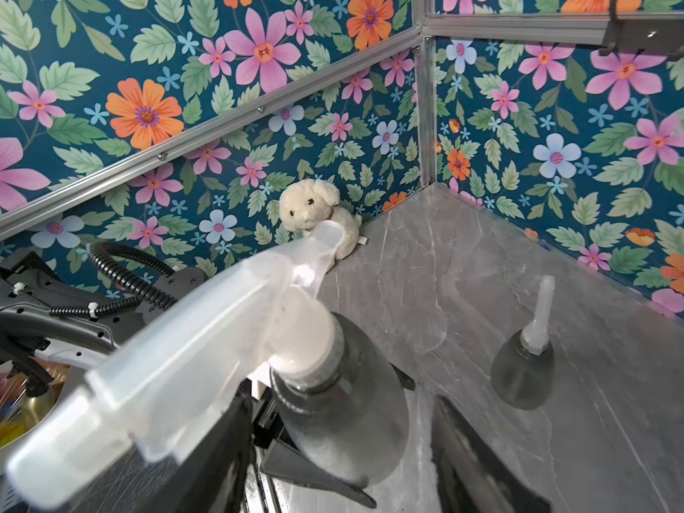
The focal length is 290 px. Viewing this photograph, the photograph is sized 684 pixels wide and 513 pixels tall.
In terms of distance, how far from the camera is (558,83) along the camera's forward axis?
514mm

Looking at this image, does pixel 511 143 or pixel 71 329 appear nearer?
pixel 71 329

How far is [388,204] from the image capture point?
0.937m

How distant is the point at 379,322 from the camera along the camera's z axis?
0.639 metres

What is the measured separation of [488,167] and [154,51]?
746 mm

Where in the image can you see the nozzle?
(174, 368)

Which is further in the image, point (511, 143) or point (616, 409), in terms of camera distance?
point (511, 143)

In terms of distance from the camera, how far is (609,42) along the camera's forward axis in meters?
0.402

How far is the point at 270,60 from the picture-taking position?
56.6cm

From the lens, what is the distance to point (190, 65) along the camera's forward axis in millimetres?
506

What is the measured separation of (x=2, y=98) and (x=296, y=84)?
0.468 metres

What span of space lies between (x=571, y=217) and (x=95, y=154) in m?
0.934

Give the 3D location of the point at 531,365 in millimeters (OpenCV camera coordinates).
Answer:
(255, 137, 403)

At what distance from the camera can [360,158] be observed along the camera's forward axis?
79.4 cm

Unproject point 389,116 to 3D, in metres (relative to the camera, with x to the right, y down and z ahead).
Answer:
(0.127, -0.353, 0.773)

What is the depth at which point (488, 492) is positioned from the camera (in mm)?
62

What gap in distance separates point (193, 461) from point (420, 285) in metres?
0.647

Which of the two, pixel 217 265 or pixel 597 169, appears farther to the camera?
pixel 217 265
